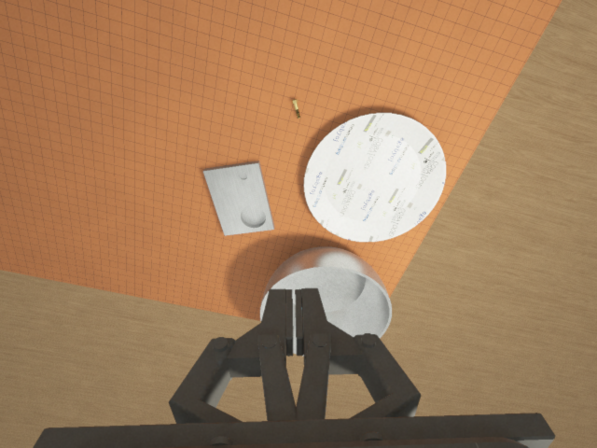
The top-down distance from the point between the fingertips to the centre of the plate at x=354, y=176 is 14.8 centimetres.
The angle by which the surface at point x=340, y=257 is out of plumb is 8 deg.
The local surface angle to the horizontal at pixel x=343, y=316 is 59 deg.
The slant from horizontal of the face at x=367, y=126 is 23 deg.
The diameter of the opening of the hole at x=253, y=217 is 3.9 centimetres.
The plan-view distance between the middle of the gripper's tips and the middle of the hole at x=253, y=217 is 18.0 centimetres.
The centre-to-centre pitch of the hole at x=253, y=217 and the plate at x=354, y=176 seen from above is 18.7 centimetres.
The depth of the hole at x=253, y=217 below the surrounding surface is 0.9 centimetres.
